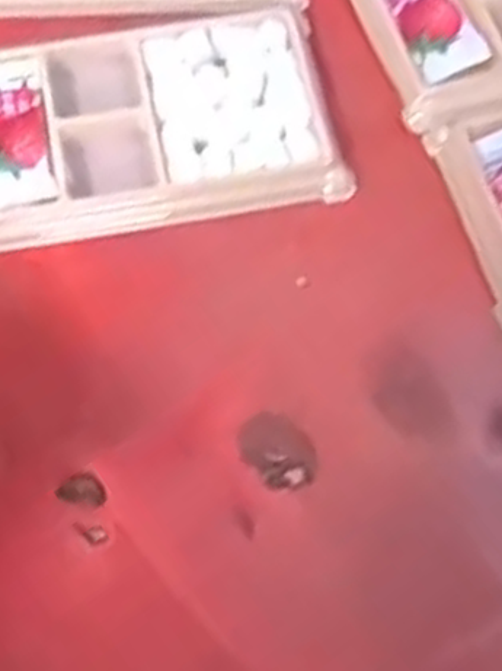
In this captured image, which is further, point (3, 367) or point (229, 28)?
point (229, 28)

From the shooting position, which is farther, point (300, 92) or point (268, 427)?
point (300, 92)

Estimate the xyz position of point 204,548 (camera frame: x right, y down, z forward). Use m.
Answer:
(-0.014, 0.064, 0.305)

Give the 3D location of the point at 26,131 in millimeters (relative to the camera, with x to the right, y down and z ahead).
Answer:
(-77, -70, 351)

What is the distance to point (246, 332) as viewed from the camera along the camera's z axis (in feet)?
1.10

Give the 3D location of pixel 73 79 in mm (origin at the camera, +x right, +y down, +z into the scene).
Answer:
(-64, -92, 368)

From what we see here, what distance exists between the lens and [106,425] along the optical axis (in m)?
0.32

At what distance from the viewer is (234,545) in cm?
30.6

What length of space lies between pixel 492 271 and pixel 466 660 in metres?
0.12

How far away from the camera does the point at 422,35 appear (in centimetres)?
37.1

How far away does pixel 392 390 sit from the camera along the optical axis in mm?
327

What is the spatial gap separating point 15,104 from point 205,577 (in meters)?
0.18

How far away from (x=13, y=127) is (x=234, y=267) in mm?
91

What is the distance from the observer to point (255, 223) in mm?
352

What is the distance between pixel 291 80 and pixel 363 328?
0.09 m

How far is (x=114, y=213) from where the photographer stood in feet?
1.13

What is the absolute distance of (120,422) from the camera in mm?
318

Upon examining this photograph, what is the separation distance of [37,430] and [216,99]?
131mm

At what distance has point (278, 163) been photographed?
1.147ft

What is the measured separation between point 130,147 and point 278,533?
0.488 ft

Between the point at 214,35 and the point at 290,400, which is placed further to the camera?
the point at 214,35
